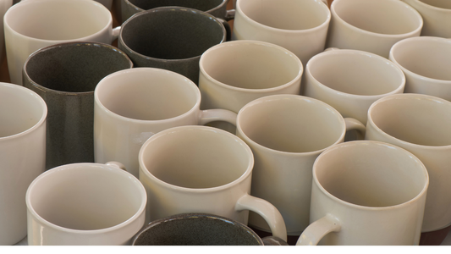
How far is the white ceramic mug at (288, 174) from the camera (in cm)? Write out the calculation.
Edge pixels: (355, 119), (287, 234)
Real size ≈ 10.1 cm
Size in the image = sqrt((355 - 287)^2 + (234 - 119)^2) = 134 px
Focal length ≈ 990 px
Distance from the camera = focal length * real size / size in the image = 990 * 10.1 / 134 = 74.6 cm
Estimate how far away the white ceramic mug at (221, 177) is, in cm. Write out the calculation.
Edge pixels: (146, 207), (285, 225)
Real size ≈ 10.2 cm
Size in the image = sqrt((285 - 146)^2 + (225 - 207)^2) = 140 px
Distance from the camera = focal length * real size / size in the image = 990 * 10.2 / 140 = 72.1 cm
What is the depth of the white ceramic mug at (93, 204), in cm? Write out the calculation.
Edge pixels: (26, 202), (146, 202)
Real size ≈ 8.5 cm
Size in the image = 146 - 26 = 120 px
Distance from the camera = focal length * real size / size in the image = 990 * 8.5 / 120 = 70.1 cm
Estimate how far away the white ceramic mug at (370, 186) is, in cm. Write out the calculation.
Edge pixels: (310, 193), (427, 193)
Real size ≈ 8.3 cm
Size in the image = 427 - 310 = 117 px
Distance from the camera = focal length * real size / size in the image = 990 * 8.3 / 117 = 70.2 cm
